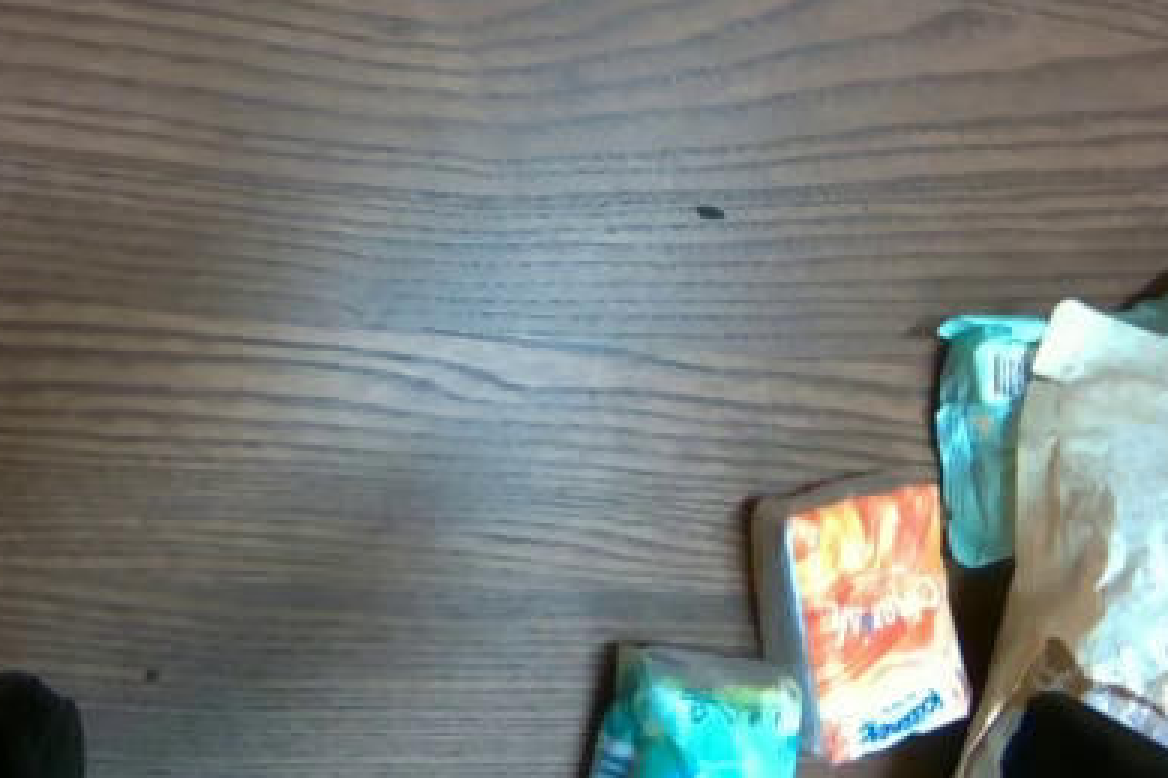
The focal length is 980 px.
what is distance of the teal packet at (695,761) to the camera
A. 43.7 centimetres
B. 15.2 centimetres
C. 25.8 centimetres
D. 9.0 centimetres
C
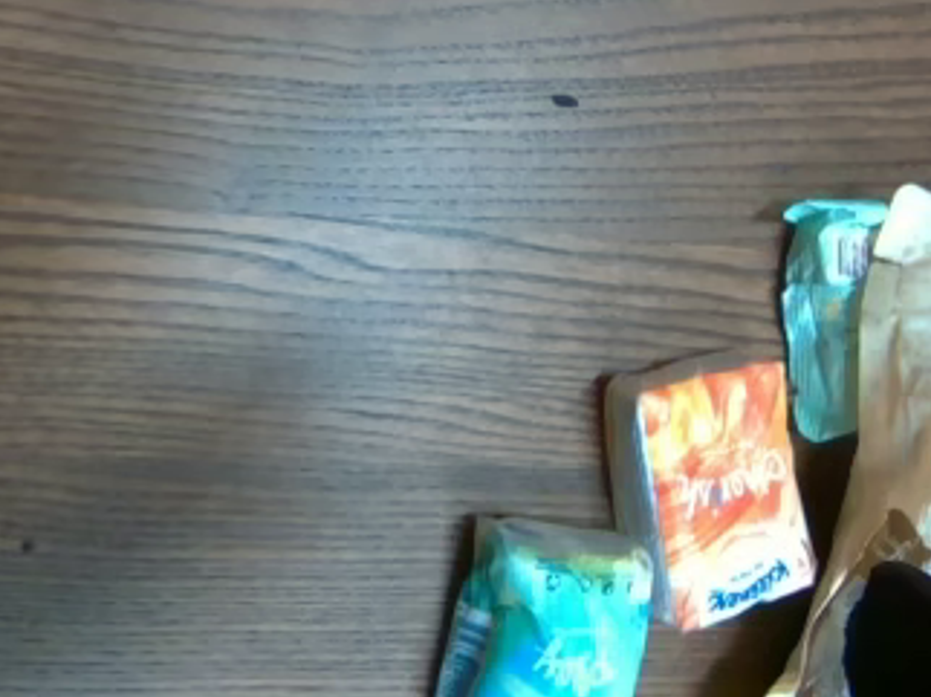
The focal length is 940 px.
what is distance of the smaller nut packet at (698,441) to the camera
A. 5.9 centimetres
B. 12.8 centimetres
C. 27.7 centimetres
C
